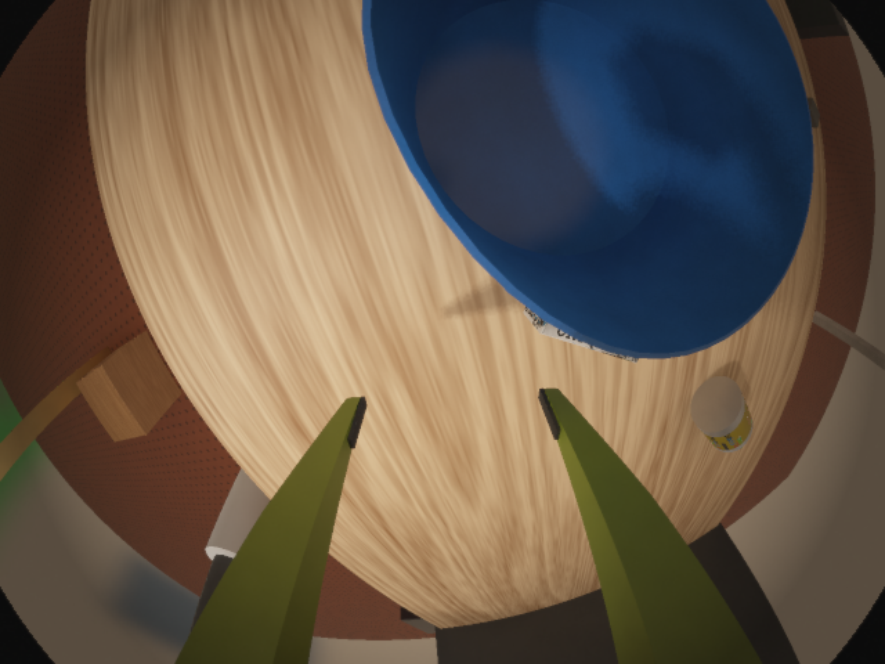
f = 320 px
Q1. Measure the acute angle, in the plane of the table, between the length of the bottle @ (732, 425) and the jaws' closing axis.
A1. Around 38 deg

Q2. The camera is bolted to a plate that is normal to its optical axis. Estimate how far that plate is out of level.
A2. Around 25 deg

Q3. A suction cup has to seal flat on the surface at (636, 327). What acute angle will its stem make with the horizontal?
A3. Around 2 deg

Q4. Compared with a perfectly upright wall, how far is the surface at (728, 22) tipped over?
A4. Around 3 deg

